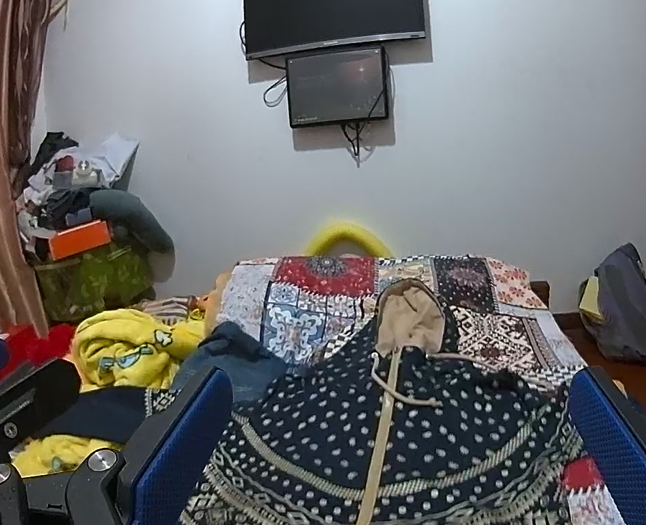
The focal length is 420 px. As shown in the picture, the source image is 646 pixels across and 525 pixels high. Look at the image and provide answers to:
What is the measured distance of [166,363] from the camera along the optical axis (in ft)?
2.412

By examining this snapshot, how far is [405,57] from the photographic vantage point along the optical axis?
1477 millimetres

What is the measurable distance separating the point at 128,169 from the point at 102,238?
1.537 feet

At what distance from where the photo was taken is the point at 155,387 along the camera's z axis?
2.238ft

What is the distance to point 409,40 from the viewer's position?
1.431 metres

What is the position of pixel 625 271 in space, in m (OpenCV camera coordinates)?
(1.170, 0.039, 1.334)

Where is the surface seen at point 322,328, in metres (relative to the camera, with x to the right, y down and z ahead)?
(-0.003, 0.138, 0.878)

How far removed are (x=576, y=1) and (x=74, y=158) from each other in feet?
7.633

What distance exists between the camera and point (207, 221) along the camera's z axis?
73.64 inches

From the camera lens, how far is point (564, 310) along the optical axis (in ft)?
5.354

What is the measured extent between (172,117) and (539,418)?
183.7 cm

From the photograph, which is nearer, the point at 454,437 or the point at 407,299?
the point at 454,437

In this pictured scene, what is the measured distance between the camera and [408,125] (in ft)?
5.108

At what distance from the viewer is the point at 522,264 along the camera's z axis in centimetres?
161.7

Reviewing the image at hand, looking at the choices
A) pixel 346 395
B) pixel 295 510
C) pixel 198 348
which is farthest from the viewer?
pixel 198 348

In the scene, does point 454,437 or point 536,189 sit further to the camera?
point 536,189

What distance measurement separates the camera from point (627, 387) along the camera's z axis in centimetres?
115.1

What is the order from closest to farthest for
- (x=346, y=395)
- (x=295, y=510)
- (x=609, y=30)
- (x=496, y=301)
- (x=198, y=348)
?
(x=295, y=510)
(x=346, y=395)
(x=198, y=348)
(x=496, y=301)
(x=609, y=30)

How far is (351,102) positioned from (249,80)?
1.543ft

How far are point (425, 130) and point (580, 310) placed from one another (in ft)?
3.140

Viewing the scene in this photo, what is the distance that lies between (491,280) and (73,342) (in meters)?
0.921

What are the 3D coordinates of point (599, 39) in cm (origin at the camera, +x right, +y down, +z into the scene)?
(108.1, -92.2, 125.6)

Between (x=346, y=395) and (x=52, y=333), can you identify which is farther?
(x=52, y=333)
